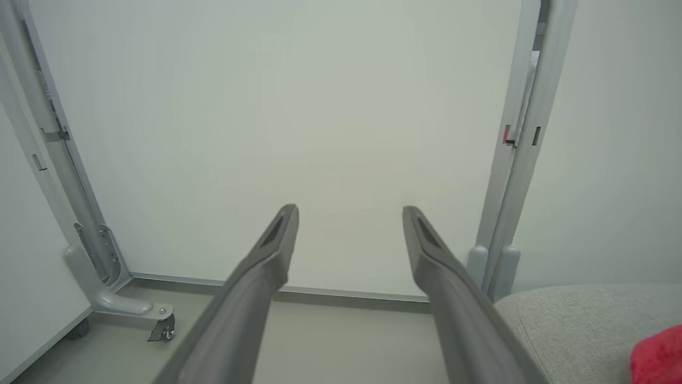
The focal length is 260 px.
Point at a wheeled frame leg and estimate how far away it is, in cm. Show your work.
Position in the image: (112, 304)
Endpoints: (68, 266), (173, 334)
Apparent span = √((173 − 68)² + (334 − 266)²) = 125 px
Actual span ≈ 30.0 cm
Depth = focal length × actual span ÷ apparent span = 260 × 30.0 ÷ 125 = 62.4 cm
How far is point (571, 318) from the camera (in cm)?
27.4
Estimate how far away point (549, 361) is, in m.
0.245
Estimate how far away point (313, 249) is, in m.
0.667
